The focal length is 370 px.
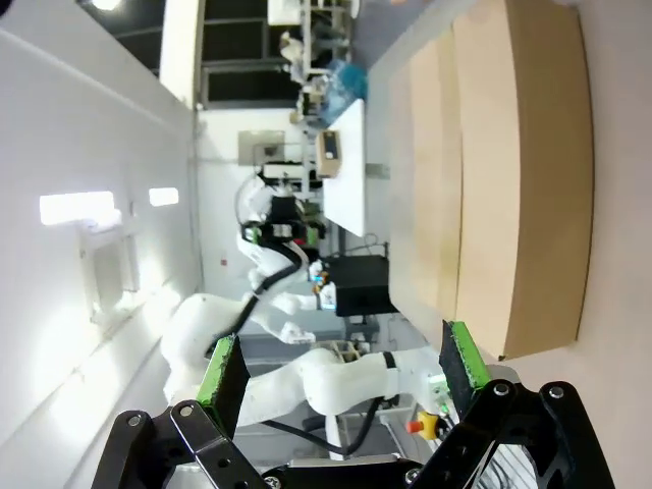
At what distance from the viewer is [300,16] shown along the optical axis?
3.999 m

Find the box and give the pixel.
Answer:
(508, 173)

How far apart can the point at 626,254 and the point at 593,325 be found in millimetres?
84

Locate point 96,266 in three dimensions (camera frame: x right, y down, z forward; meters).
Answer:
(-1.754, 0.106, 2.466)

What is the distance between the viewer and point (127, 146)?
123.95 inches

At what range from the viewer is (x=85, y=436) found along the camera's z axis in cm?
186.9

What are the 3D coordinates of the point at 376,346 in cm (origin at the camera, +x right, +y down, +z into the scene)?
(58.2, 109.5, 420.0)

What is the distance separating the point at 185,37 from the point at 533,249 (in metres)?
6.175

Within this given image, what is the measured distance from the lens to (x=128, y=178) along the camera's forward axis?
320.1 cm

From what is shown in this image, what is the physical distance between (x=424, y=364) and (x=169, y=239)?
4.161 m

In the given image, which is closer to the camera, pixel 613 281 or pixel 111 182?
pixel 613 281

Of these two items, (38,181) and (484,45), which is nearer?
(484,45)

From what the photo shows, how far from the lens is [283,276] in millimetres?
799

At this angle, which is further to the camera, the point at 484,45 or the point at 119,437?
the point at 484,45

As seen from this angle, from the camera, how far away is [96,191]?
2.541 metres

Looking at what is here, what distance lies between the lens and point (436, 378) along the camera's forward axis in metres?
0.826

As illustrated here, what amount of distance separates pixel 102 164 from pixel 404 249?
2.779 m

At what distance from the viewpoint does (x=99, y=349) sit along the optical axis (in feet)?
7.696
